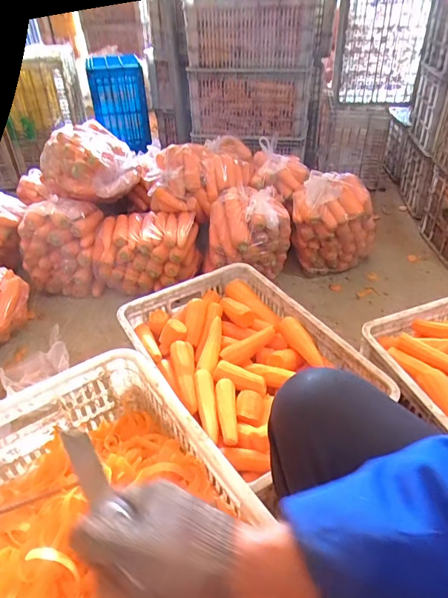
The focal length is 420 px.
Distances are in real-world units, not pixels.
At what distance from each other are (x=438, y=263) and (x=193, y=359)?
109.3 cm

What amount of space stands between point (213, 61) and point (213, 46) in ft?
0.206

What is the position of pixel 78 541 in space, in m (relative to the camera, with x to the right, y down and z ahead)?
(-0.099, 0.165, 0.286)

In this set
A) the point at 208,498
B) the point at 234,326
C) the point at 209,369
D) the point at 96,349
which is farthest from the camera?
the point at 96,349

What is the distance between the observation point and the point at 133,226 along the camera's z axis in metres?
1.423

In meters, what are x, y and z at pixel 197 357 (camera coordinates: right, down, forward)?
(-0.057, 0.128, 0.914)

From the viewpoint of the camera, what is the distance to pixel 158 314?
989 mm

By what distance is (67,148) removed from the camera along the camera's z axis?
143.8 cm

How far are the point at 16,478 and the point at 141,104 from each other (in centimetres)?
233.3

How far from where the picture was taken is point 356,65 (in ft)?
7.779

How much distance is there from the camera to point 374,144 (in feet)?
7.528

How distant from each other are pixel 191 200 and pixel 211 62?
1048 mm

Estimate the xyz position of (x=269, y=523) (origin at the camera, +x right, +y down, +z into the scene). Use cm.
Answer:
(5.6, 27.7, 51.9)

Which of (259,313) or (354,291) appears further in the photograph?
(354,291)

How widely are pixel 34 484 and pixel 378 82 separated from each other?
2495mm

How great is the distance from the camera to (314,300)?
1.409m

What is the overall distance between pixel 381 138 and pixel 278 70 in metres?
0.657

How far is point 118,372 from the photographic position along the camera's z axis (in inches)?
30.80

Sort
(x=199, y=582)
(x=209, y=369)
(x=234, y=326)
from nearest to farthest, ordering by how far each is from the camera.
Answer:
(x=199, y=582) < (x=209, y=369) < (x=234, y=326)

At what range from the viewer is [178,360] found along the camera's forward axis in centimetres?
82.9

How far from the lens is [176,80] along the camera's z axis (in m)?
2.257

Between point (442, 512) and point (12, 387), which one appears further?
point (12, 387)
